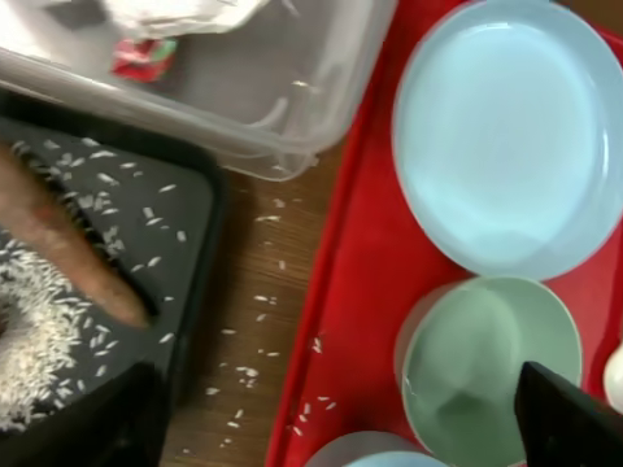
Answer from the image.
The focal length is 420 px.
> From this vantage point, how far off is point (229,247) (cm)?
~25.7 cm
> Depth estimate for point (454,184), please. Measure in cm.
~27.4 cm
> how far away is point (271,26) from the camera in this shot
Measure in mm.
~249 mm
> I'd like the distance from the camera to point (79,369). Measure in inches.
~9.6 in
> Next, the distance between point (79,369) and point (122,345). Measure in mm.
~25 mm
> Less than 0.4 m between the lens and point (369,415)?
Yep
